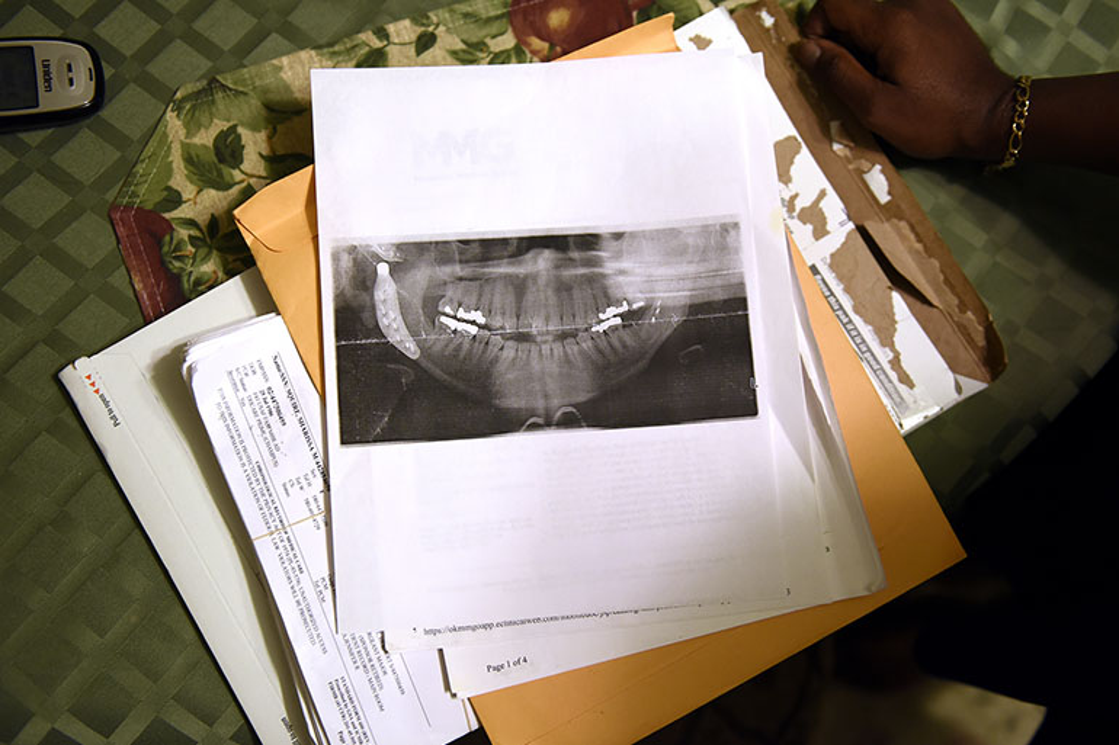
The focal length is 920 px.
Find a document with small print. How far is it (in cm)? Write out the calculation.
Pixel: (557, 353)
Endpoints: (509, 66), (605, 628)
Span in the image = √((605 − 509)² + (628 − 66)²) = 570 px
Physical span ≈ 26.7 cm
Distance = focal length × physical span ÷ span in the image = 920 × 26.7 ÷ 570 = 43.1 cm
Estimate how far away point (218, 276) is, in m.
0.467
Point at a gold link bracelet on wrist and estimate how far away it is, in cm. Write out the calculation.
Pixel: (1016, 124)
Endpoints: (1003, 170), (1028, 76)
Span in the image = √((1028 − 1003)² + (170 − 76)²) = 97 px
Physical span ≈ 5.0 cm
Distance = focal length × physical span ÷ span in the image = 920 × 5.0 ÷ 97 = 47.4 cm
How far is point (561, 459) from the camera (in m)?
0.429
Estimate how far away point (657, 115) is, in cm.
44.1
